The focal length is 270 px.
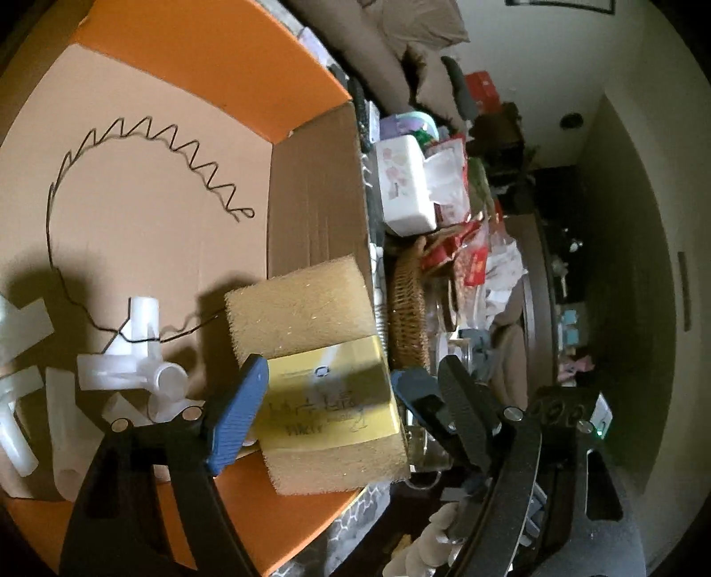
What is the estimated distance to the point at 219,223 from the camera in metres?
0.18

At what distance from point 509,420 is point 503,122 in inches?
99.83

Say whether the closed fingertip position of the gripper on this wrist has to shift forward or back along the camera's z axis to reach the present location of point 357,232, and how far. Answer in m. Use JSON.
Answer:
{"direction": "forward", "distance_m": 0.063}

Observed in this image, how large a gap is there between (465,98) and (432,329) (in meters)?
1.26

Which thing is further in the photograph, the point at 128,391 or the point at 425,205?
the point at 425,205

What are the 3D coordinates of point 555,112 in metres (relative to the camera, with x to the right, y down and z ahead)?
(2.018, -1.736, 1.760)

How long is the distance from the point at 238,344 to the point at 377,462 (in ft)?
0.32

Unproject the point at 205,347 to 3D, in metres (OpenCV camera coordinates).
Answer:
(-0.099, 0.041, 0.162)

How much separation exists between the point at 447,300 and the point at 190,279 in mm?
379

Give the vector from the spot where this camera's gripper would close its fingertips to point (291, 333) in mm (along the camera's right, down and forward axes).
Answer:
(-31, -11, 6)

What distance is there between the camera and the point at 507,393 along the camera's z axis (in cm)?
139.7

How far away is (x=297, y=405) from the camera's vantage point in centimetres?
12.7

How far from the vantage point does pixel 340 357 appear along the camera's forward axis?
0.433ft

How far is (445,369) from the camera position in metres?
0.10

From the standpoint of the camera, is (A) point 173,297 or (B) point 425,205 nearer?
(A) point 173,297

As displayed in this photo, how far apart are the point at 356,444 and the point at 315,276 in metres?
0.09

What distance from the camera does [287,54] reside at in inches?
5.50

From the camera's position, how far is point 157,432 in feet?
0.20

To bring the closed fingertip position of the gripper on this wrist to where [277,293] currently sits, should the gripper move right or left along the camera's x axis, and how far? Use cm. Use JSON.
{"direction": "left", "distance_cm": 4.0}

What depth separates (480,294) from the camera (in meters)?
0.41

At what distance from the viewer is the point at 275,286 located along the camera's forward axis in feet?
0.47

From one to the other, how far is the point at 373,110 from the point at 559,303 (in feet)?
6.47

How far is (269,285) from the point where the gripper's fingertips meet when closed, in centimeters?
5.9

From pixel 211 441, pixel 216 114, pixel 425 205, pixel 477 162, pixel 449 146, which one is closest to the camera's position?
pixel 211 441

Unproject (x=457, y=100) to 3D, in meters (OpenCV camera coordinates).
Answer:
(0.510, -0.915, 1.049)

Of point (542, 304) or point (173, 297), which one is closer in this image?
point (173, 297)

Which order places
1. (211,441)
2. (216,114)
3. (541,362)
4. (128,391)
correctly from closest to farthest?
1. (211,441)
2. (128,391)
3. (216,114)
4. (541,362)
